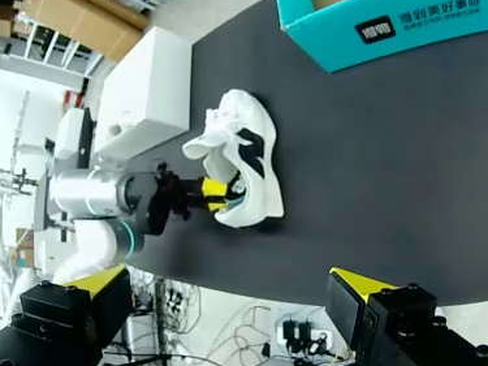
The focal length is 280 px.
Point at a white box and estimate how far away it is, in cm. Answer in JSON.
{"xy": [160, 102], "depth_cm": 67.5}
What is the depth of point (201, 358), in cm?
159.2
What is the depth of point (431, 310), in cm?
6.6
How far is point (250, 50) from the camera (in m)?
0.618
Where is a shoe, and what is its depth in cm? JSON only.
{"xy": [236, 142], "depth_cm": 46.9}
